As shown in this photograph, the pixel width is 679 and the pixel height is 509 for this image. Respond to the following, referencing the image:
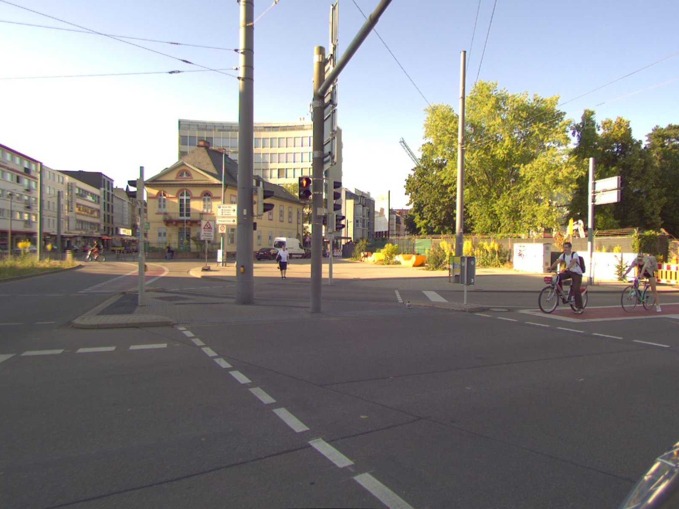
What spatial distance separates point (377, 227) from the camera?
62710 millimetres

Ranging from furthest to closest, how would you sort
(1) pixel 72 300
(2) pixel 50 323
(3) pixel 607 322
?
(1) pixel 72 300 > (3) pixel 607 322 > (2) pixel 50 323

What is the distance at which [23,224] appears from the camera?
69.7 metres

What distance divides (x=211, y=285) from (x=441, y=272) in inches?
568

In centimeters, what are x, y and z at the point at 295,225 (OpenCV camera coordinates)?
(-773, -494, 7296)

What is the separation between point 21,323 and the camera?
310 inches

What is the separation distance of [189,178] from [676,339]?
51.7m

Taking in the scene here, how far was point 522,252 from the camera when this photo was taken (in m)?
29.2

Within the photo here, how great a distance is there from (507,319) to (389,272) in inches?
689

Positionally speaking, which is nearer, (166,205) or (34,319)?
(34,319)

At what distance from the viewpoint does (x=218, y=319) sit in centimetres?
875

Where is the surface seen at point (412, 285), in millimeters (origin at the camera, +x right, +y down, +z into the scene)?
(3182, 1282, 18374)

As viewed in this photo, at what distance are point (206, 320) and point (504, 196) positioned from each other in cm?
4715

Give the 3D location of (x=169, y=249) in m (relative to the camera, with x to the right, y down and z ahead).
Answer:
(-17.74, -0.52, 43.78)

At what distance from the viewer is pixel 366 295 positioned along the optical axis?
13.7 meters

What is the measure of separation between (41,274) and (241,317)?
1633 cm

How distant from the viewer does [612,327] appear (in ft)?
27.4

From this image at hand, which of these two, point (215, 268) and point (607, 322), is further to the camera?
point (215, 268)

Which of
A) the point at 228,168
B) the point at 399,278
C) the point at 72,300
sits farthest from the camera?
the point at 228,168

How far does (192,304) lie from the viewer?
10845 mm

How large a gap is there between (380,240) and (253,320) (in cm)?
4970

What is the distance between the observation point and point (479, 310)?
34.3 feet

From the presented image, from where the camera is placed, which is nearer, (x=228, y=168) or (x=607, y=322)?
(x=607, y=322)
